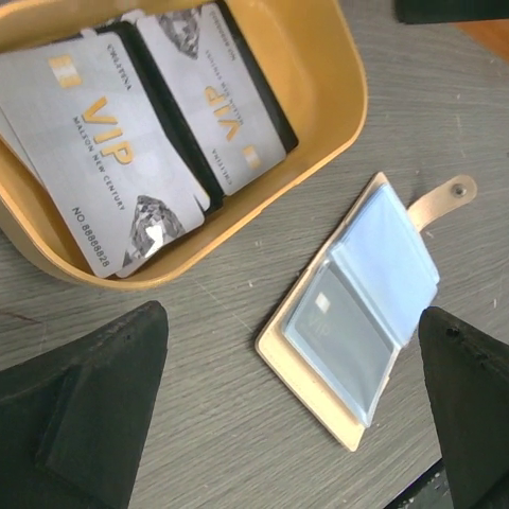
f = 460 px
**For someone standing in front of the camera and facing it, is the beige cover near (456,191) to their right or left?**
Left

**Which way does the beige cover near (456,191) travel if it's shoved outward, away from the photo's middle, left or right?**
Right

